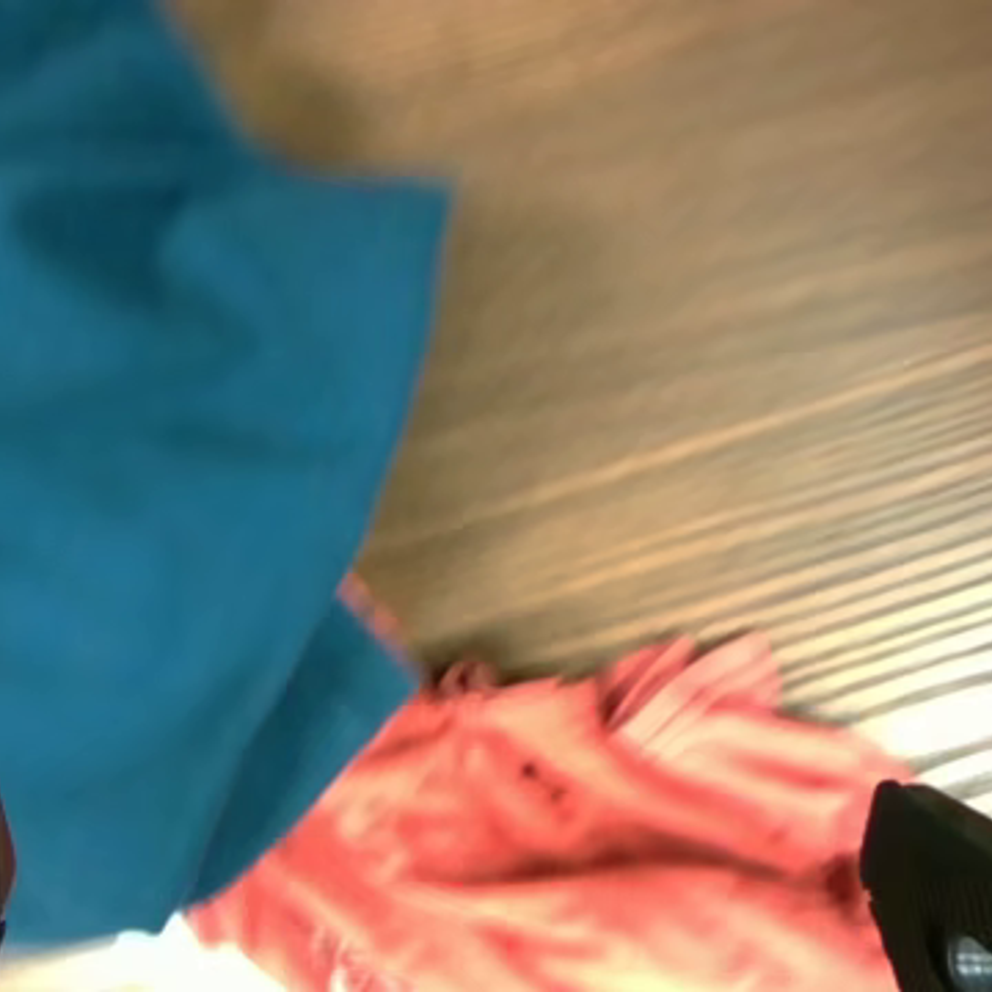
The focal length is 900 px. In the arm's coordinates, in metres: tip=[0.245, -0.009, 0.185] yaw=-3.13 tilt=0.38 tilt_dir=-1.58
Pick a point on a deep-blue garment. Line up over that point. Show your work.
Deep-blue garment: at (1, 340)
Where the gripper would land: (452, 569)
Gap right in the picture ≈ -0.142 m
Gap up in the picture ≈ 0.072 m
Picture right, in the arm's axes = (cos(yaw), sin(yaw)) = (cos(-3.13), sin(-3.13)) = (-1.000, -0.012)
Picture up, in the arm's axes = (-sin(yaw), cos(yaw)) = (0.012, -1.000)
Move = gap right * picture right + gap up * picture up = -0.142 * (-1.000, -0.012) + 0.072 * (0.012, -1.000) = (0.143, -0.070) m
New position = tip + move = (0.245, -0.009) + (0.143, -0.070) = (0.388, -0.079) m
Distance to move = sqrt(0.143^2 + (-0.070)^2) = 0.159 m
Lined up before moving (within 0.02 m)? 0.159 >= 0.02, so no
